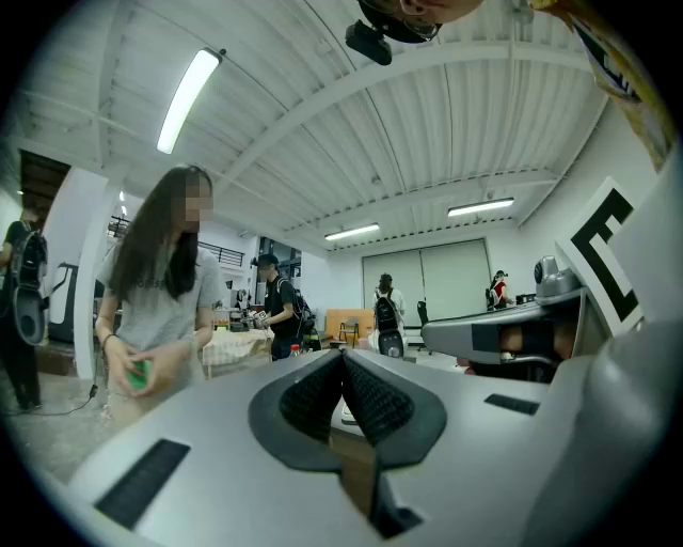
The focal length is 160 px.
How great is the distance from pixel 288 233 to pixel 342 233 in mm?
1298

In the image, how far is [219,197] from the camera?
2349mm

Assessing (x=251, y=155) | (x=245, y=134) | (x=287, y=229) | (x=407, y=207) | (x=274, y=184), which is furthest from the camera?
(x=287, y=229)

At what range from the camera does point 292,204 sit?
276.5cm

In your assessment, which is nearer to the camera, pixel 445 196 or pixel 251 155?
pixel 251 155

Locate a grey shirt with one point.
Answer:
[160,305]

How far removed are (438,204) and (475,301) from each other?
3137mm

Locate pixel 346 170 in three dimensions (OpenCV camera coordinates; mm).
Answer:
(85, -1405, 2025)

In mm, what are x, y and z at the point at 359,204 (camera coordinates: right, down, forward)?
(338, -1204, 2756)

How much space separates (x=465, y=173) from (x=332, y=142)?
194.8cm

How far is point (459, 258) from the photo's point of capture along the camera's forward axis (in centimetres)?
412.9

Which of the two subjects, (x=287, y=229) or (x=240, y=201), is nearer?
(x=240, y=201)

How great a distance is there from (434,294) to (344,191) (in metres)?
3.751

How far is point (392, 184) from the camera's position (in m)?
2.220

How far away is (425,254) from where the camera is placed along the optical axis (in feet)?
14.870

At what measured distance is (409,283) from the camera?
4559 millimetres

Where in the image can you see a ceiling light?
[190,98]

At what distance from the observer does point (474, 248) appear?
3.965 meters

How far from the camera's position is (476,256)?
392.4cm
